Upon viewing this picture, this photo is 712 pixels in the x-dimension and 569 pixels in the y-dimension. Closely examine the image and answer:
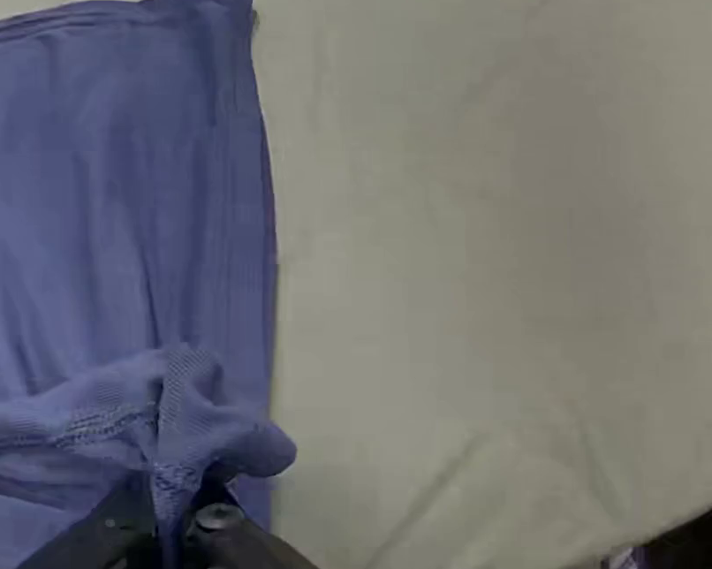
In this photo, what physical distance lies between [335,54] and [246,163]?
107mm

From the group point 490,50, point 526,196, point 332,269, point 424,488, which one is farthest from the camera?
point 490,50

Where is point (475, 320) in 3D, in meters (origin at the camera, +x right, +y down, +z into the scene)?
(0.053, 0.016, 0.222)

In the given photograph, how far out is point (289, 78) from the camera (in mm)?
274

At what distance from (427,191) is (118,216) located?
15.0cm

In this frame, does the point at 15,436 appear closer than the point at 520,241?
Yes

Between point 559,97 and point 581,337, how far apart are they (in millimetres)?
168

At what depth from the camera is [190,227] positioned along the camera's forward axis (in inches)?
8.47

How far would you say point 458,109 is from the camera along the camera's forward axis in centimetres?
28.5

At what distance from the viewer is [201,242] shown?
8.37 inches

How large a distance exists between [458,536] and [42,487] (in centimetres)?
15.0

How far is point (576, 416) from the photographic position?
0.210m

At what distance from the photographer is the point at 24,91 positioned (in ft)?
0.773

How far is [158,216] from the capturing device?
215 millimetres

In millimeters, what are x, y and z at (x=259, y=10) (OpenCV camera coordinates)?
(-55, -186, 304)

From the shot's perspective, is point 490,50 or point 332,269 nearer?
point 332,269

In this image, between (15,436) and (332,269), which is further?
(332,269)

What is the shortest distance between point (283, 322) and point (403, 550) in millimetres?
101

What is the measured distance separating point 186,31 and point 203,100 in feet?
0.224

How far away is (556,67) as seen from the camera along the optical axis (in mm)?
329

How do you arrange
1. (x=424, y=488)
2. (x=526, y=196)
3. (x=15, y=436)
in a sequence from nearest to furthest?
1. (x=15, y=436)
2. (x=424, y=488)
3. (x=526, y=196)

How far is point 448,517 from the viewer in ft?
0.594

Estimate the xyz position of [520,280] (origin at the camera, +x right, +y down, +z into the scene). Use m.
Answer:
(0.079, -0.001, 0.236)
